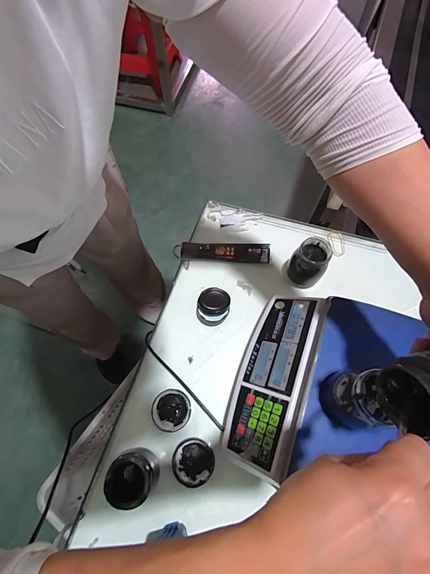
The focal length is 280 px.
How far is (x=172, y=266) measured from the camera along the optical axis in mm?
1264

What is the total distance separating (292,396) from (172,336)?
0.781 feet

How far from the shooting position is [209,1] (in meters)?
0.17

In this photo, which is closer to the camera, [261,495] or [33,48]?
[33,48]

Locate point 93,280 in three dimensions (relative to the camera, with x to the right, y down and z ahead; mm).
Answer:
(-493, -28, 1129)

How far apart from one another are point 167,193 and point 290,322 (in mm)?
1162

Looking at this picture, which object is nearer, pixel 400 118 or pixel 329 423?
pixel 400 118

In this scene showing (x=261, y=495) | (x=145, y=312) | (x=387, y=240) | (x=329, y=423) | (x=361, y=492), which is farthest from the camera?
(x=145, y=312)

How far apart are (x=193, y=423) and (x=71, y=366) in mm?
862

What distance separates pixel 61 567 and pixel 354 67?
0.33m

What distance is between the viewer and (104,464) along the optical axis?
43.8 centimetres

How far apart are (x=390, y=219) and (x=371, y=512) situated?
0.20 meters

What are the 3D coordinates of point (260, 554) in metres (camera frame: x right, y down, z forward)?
(0.020, 0.119, 0.124)

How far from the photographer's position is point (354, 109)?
21.0cm

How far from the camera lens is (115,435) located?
0.46 metres

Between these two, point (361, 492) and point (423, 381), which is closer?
point (361, 492)

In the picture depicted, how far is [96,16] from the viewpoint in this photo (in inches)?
6.76

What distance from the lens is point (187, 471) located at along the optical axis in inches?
17.02

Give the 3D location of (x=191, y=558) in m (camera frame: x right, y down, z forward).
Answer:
(-0.010, 0.118, 0.121)

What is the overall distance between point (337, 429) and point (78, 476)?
871 mm

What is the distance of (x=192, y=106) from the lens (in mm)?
1683

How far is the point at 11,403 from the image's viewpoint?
103.9 cm

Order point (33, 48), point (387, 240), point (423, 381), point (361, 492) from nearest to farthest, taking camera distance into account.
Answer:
point (361, 492) < point (33, 48) < point (423, 381) < point (387, 240)
